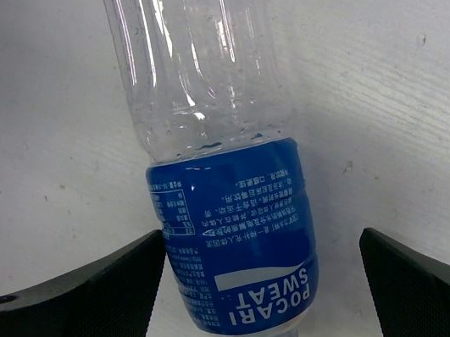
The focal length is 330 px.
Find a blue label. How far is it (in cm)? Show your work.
Pixel: (234, 209)
Edge pixels: (220, 154), (257, 331)
Span in the image = √((257 − 220)² + (331 − 154)²) = 181 px
Real span ≈ 6.8 cm
Depth = focal length × real span / span in the image = 330 × 6.8 / 181 = 12.4 cm
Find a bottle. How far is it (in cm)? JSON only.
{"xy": [209, 104], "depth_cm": 17.4}
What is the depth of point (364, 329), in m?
0.179
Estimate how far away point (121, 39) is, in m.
0.178
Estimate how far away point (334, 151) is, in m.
0.165
